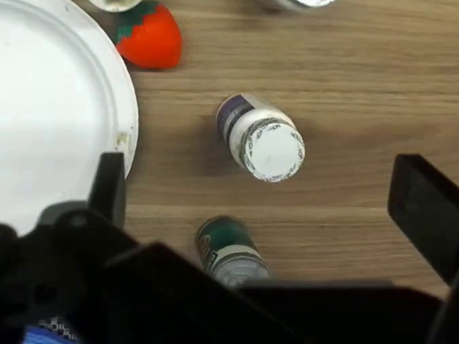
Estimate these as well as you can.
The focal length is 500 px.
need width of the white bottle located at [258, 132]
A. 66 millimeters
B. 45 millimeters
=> B.
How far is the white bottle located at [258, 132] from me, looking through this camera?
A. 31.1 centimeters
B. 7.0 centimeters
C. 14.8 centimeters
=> A.
